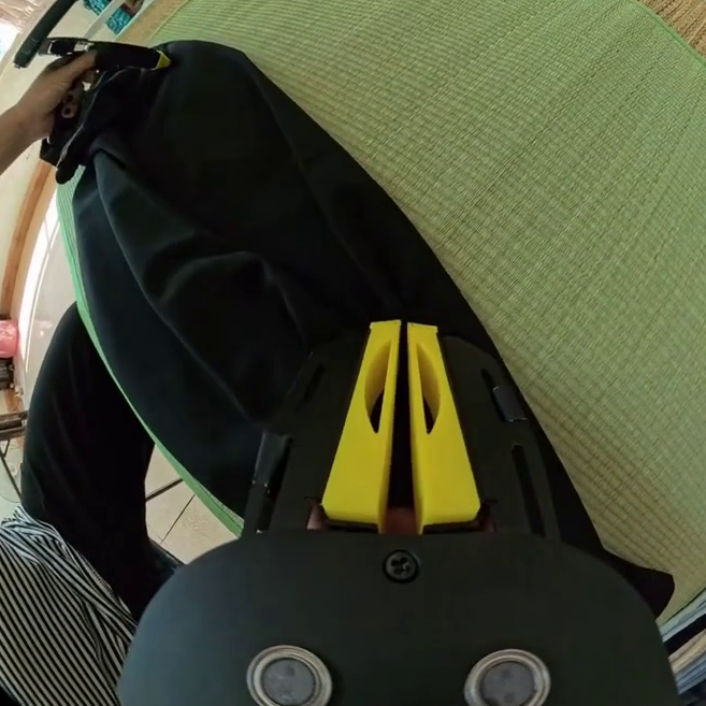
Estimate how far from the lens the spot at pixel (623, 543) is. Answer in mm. 127
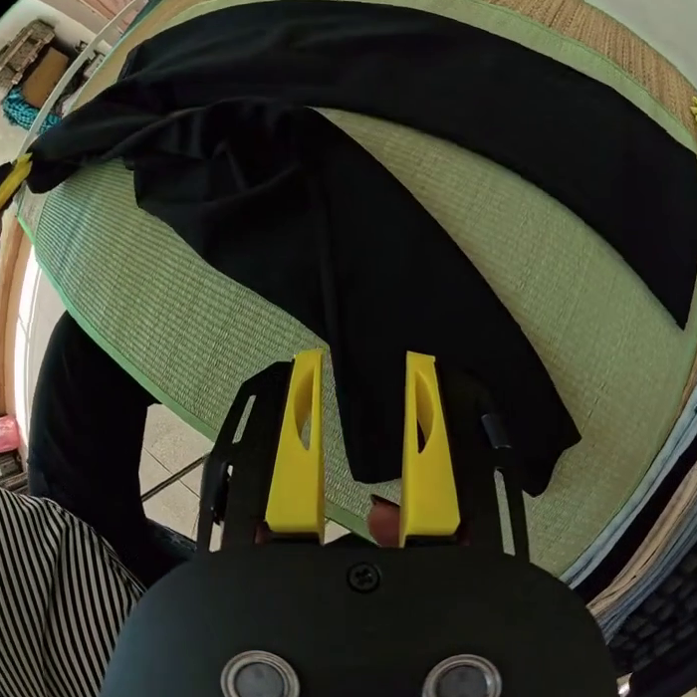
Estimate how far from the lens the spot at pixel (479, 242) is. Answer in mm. 186
